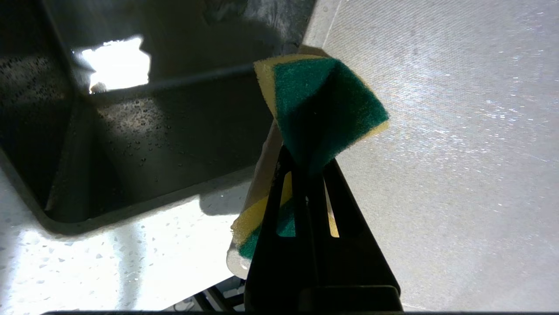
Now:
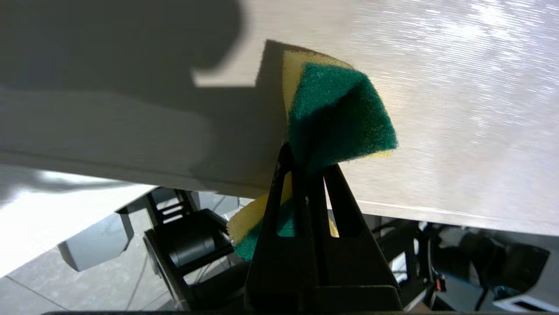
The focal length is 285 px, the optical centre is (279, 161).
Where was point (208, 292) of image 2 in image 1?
out of view
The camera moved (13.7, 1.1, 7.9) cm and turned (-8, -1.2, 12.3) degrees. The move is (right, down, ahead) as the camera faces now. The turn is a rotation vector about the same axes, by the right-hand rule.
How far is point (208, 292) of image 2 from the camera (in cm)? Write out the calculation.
In image 1: out of view, so can't triangulate
Depth ≈ 40.4 cm
